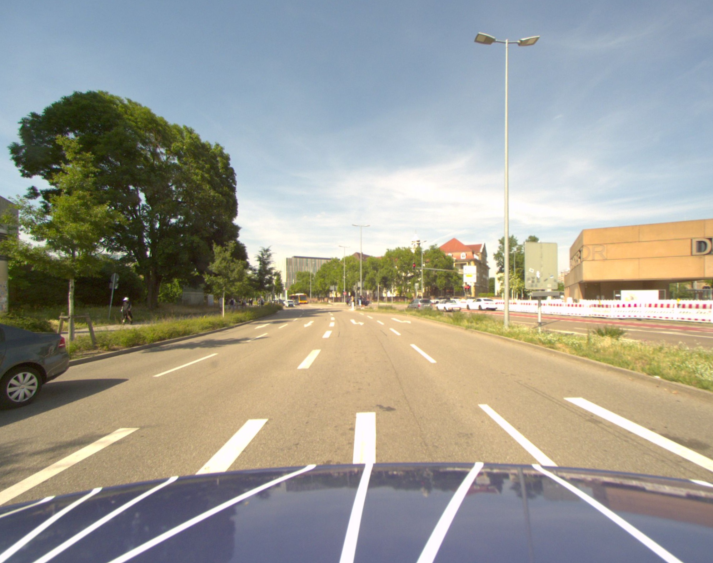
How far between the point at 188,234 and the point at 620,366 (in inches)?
1364

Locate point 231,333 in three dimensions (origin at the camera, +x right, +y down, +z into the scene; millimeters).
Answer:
(-6691, 2817, 17556)

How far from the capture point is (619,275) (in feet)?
90.5

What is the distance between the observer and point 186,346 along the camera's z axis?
12620mm

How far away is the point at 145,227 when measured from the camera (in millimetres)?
25994

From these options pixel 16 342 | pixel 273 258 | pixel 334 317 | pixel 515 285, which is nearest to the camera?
pixel 16 342

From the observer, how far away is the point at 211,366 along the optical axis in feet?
28.5

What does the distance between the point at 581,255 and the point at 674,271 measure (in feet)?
24.0

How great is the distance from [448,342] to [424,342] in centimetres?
87

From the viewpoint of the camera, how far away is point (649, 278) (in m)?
26.6

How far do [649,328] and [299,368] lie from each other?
1712cm

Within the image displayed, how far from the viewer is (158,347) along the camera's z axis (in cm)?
1209

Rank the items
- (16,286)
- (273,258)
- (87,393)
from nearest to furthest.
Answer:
(87,393)
(16,286)
(273,258)

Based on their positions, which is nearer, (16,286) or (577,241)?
(16,286)

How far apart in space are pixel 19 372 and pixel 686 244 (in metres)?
38.1

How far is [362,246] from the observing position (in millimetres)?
48082

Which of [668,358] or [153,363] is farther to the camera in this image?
[153,363]

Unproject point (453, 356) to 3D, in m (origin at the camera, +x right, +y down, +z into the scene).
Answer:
(2.65, 2.07, 8.68)

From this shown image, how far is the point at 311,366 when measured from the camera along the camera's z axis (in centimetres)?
813

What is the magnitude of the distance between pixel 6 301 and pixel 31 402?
40.2ft

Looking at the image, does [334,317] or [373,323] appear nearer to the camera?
[373,323]

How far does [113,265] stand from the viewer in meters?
11.2

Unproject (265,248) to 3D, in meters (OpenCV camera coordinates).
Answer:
(-9.12, -3.18, 33.25)
